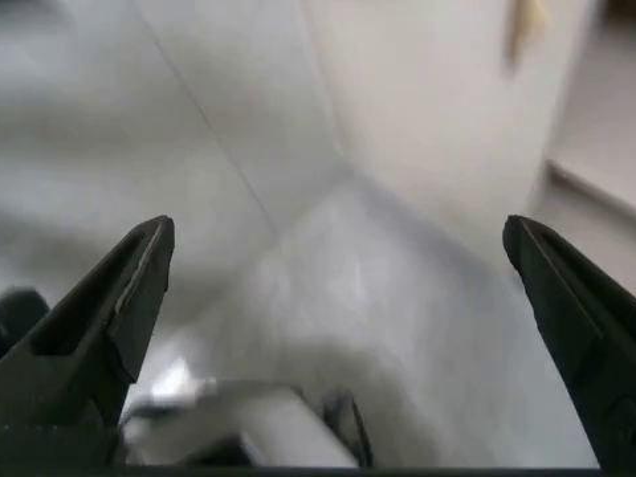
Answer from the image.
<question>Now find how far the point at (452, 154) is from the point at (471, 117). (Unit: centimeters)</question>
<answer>9.5 cm</answer>
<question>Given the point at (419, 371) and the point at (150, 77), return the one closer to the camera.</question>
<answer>The point at (150, 77)</answer>
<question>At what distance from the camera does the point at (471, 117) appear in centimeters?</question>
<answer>51.1 cm</answer>
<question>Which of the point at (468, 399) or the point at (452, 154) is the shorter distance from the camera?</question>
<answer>The point at (452, 154)</answer>
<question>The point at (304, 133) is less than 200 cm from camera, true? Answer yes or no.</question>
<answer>Yes</answer>
